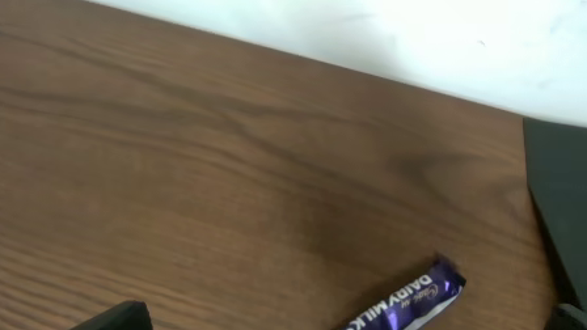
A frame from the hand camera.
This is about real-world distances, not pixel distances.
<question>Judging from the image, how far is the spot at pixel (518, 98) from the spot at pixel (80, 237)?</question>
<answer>~45.1 cm</answer>
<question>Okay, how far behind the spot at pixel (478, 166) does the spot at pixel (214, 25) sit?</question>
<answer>~11.1 cm</answer>
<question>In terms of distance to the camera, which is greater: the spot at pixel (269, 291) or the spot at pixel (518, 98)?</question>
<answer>the spot at pixel (518, 98)</answer>
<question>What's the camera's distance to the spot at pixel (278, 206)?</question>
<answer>~39.0 cm</answer>
